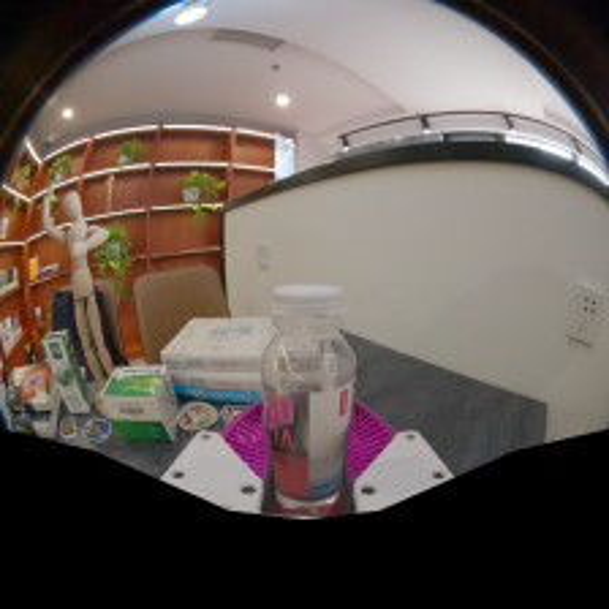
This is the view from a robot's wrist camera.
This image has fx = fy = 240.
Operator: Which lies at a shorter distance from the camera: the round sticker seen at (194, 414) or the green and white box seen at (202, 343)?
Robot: That's the round sticker.
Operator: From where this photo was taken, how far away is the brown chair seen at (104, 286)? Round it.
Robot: Somewhere near 69 cm.
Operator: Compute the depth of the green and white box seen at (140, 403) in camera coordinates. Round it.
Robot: That's 20 cm.
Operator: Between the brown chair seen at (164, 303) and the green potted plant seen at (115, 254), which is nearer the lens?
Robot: Closer: the brown chair
